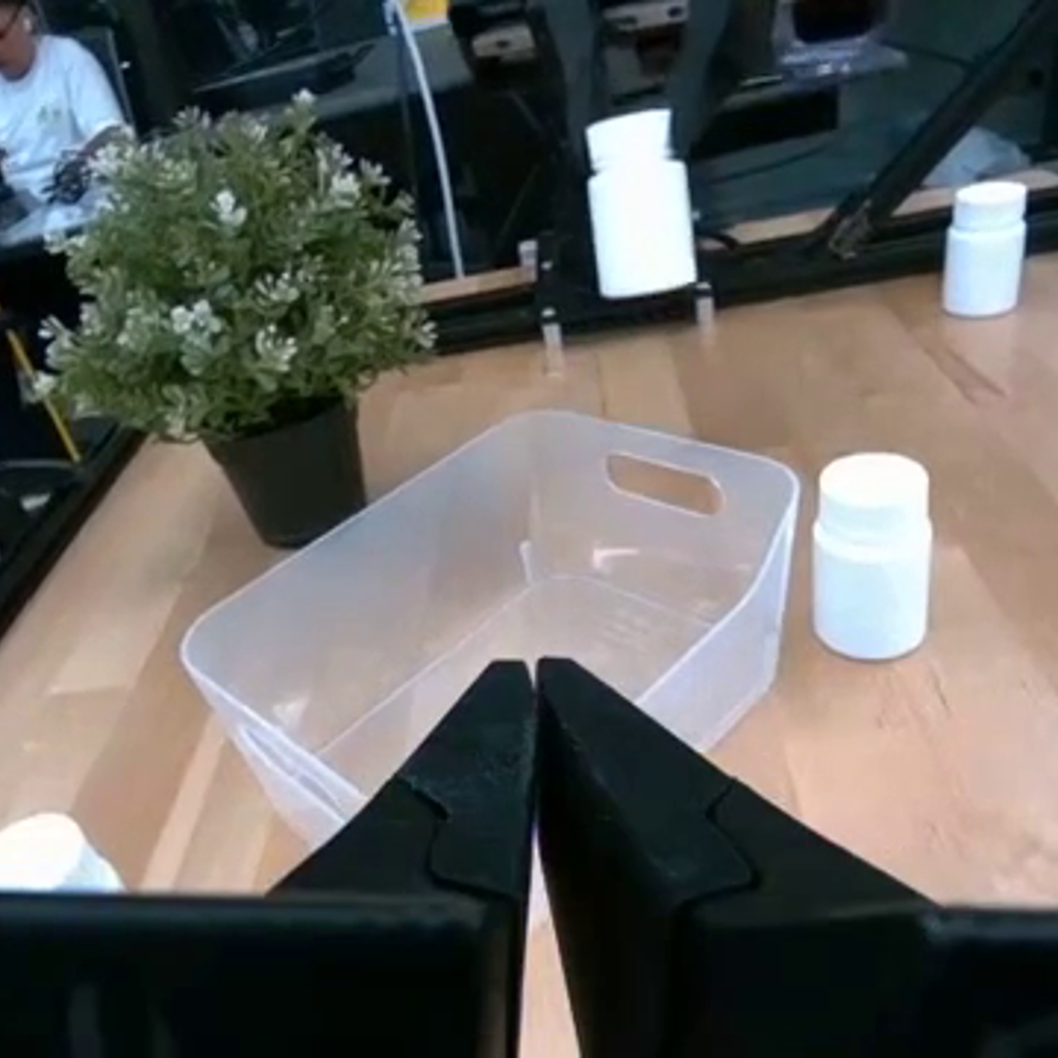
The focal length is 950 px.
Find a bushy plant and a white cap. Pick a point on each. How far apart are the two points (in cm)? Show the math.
Bushy plant: pixel (245, 254), depth ≈ 41.4 cm
White cap: pixel (871, 489), depth ≈ 33.4 cm
Difference in the image plane ≈ 25.8 cm
Depth difference = 41.4 − 33.4 = 8.0 cm
Straight-line distance = √(difference in the image plane² + depth difference²) = √(25.8² + 8.0²) = 27.0 cm
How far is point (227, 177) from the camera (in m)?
0.42
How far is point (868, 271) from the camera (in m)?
0.65
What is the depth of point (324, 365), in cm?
43.6
